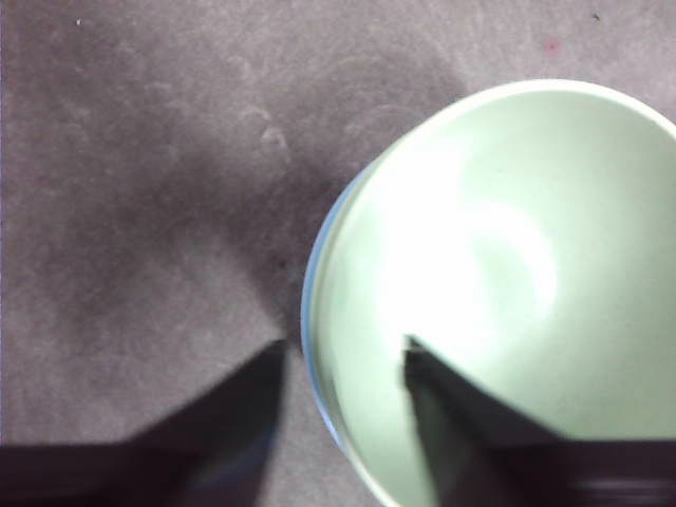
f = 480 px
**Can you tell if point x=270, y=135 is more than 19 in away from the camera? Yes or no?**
No

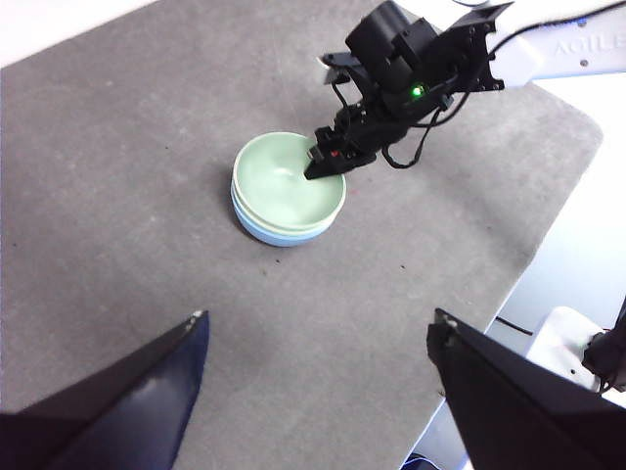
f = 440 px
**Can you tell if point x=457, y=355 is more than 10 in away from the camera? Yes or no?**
No

